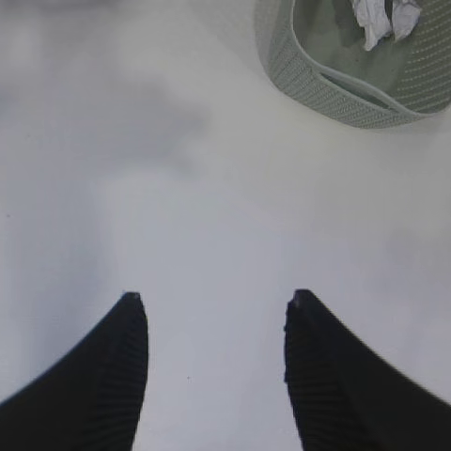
[request] How far back from the lens is the basket @ (358,89), in centimeters? No need to be exact.
[reply] Approximately 35 centimetres.
[request] Relative to the claw's center line in the wrist camera, how far up or down is the basket @ (358,89), in centimeters? No need to be exact.
[reply] 1 centimetre up.
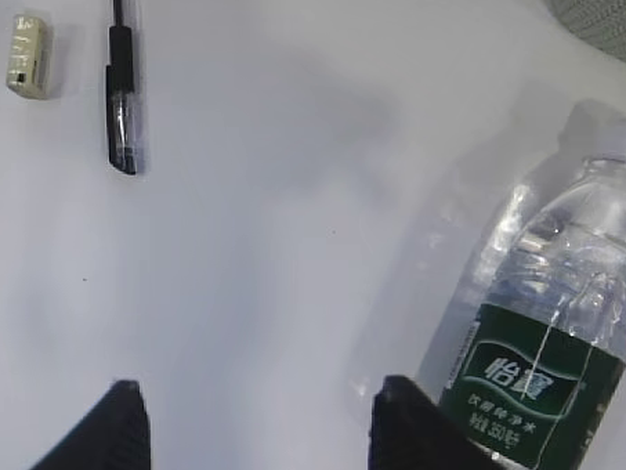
[request] How far back from the lens is the bottle, in centimeters? No need to be exact.
[reply] Approximately 26 centimetres.
[request] Relative to the claw's center line in the wrist camera, how far up or down is the eraser, in centimeters? No need to be exact.
[reply] 3 centimetres up.
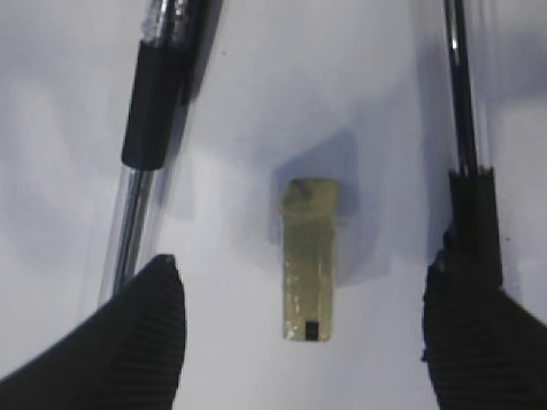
[request] How far back from the lens is the pen @ (160,92), in centimeters? No need to be exact.
[reply] Approximately 13 centimetres.
[request] Relative to the claw's center line in the wrist camera, how far up or down is the pen @ (160,92), in centimeters? No need to be exact.
[reply] 3 centimetres up.
